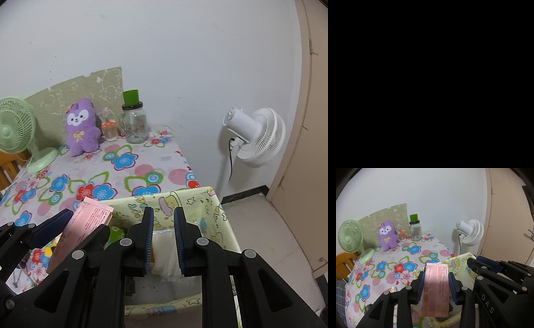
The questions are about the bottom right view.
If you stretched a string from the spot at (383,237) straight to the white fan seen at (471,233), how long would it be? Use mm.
736 mm

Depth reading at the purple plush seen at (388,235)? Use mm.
432 mm

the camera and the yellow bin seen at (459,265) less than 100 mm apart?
no

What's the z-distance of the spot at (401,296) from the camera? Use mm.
61 mm

